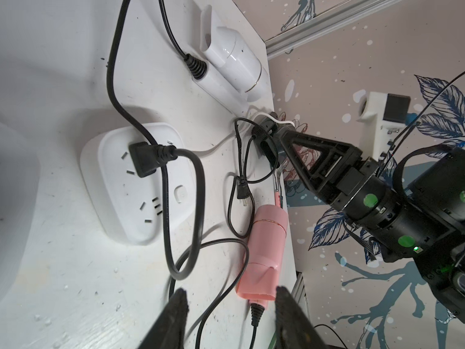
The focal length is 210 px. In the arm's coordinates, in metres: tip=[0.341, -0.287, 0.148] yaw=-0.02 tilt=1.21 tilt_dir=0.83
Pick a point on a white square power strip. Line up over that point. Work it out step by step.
White square power strip: pixel (126, 198)
Spot straight below the gripper: (83, 278)
Error right in the picture ~ 0.006 m
Error up in the picture ~ 0.056 m
Picture right, in the arm's axes = (cos(yaw), sin(yaw)) = (cos(-0.02), sin(-0.02)) = (1.000, -0.020)
Picture up, in the arm's axes = (-sin(yaw), cos(yaw)) = (0.020, 1.000)
Move = error right * picture right + error up * picture up = 0.006 * (1.000, -0.020) + 0.056 * (0.020, 1.000) = (0.007, 0.056) m
Goal = tip + move = (0.341, -0.287) + (0.007, 0.056) = (0.348, -0.231) m
Distance to move = sqrt(0.007**2 + 0.056**2) = 0.056 m
Lined up before the move (within 0.02 m)? 0.056 >= 0.02, so no
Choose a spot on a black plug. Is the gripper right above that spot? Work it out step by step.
Black plug: pixel (151, 157)
Spot straight below the gripper: (83, 278)
Error right in the picture ~ 0.009 m
Error up in the picture ~ 0.086 m
Picture right, in the arm's axes = (cos(yaw), sin(yaw)) = (cos(-0.02), sin(-0.02)) = (1.000, -0.020)
Picture up, in the arm's axes = (-sin(yaw), cos(yaw)) = (0.020, 1.000)
Move = error right * picture right + error up * picture up = 0.009 * (1.000, -0.020) + 0.086 * (0.020, 1.000) = (0.011, 0.086) m
Goal = tip + move = (0.341, -0.287) + (0.011, 0.086) = (0.352, -0.201) m
Distance to move = sqrt(0.011**2 + 0.086**2) = 0.087 m
Lined up (within 0.02 m)? 0.087 >= 0.02, so no
